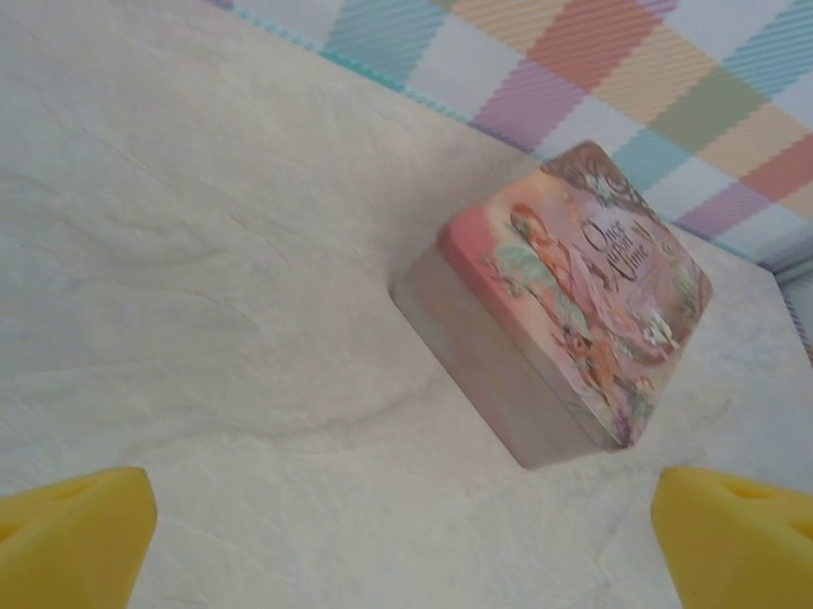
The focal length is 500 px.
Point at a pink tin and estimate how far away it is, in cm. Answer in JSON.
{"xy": [557, 298], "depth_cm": 32.4}
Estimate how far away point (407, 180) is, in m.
0.438
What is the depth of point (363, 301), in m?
0.357
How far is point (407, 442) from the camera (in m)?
0.324
